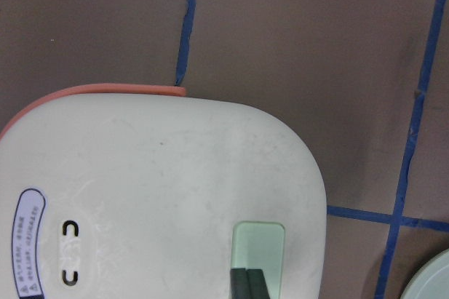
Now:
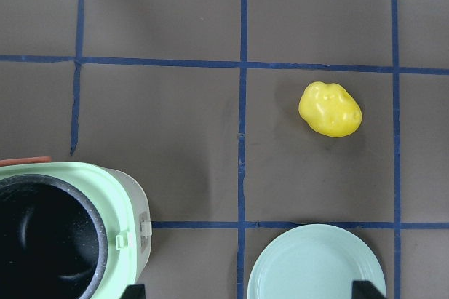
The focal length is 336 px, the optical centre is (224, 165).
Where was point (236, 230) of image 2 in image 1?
[387, 226]
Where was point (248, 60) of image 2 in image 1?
out of view
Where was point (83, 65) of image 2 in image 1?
out of view
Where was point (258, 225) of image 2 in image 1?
[419, 223]
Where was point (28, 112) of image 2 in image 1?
[121, 18]
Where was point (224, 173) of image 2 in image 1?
[386, 145]
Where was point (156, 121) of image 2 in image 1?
[301, 56]
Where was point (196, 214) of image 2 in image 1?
[337, 197]
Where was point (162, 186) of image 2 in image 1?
hidden
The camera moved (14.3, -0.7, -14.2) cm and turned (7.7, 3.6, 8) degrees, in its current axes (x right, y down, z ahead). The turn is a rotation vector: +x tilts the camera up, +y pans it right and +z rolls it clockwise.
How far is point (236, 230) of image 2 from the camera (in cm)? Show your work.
Same point in image 1: (387, 226)
Lens distortion: small
Corrected for the turn = (387, 226) rotated by (-7.7, -3.6, -8) degrees = (376, 249)
Shift in x = 376 - 236 = 140 px
Pixels from centre = 376 - 224 = 152 px
Depth = (focal length * move right - pixels from centre * move ahead) / shift = (336 * 14.3 - 152 * (-14.2)) / 140 = (4804.8 - (-2158.4)) / 140 = 6963.2 / 140 = 49.7 cm
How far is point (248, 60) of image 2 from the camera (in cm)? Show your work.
Same point in image 1: out of view, so can't triangulate
Depth by eye ~ 50.7 cm
